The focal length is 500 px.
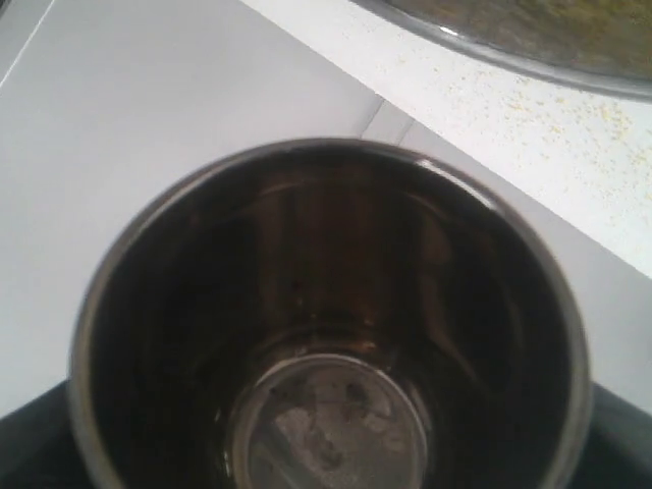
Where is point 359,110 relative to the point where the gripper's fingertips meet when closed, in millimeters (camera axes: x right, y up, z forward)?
(58, 225, 750)

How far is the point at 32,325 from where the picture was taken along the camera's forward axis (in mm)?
783

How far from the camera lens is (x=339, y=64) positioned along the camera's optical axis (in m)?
0.456

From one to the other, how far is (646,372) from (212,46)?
0.905 meters

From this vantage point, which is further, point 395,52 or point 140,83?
point 140,83

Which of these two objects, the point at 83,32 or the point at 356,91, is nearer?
the point at 83,32

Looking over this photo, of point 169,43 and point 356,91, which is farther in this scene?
point 356,91

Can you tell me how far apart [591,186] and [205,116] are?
1.927ft

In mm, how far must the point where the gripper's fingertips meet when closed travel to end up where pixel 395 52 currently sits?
285

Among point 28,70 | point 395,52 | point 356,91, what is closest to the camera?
point 395,52

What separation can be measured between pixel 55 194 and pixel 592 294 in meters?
0.881

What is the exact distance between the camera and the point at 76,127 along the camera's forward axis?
0.764m

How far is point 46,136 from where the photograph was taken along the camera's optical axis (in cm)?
76.1

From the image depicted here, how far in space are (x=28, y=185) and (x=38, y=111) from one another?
11.3 cm

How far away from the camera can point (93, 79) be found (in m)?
0.763

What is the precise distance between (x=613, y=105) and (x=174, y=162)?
657 mm

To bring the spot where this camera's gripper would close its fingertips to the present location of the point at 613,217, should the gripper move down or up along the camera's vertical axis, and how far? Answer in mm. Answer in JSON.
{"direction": "up", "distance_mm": 35}

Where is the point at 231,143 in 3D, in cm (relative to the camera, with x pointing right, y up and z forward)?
(-14.9, 12.6, 80.2)

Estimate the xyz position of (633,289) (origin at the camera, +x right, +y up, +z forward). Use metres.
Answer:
(0.519, -0.114, 0.853)

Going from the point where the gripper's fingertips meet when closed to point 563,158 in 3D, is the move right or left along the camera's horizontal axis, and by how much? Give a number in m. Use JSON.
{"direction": "right", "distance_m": 0.165}

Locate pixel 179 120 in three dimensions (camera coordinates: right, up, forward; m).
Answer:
(-0.227, 0.158, 0.787)

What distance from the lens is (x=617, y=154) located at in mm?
297

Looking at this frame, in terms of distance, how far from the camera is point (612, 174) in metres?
0.328

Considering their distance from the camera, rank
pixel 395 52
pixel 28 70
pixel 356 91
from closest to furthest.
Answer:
pixel 395 52 < pixel 28 70 < pixel 356 91

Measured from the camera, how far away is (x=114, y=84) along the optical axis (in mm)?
768

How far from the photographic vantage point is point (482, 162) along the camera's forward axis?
0.480 m

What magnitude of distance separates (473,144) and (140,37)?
1.857 feet
